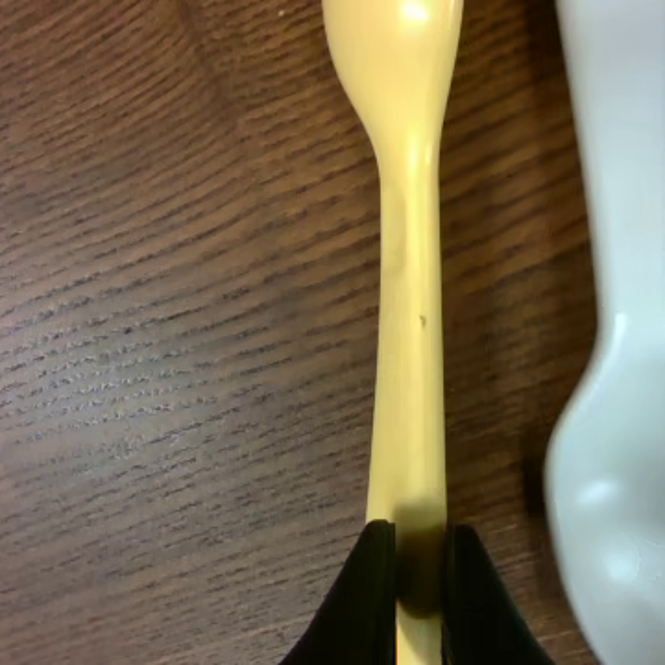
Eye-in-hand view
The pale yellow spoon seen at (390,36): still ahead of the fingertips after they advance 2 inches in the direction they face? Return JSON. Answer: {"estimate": false}
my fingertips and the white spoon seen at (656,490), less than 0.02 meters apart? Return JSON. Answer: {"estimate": false}
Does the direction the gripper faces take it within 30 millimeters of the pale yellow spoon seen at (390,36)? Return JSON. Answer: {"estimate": false}
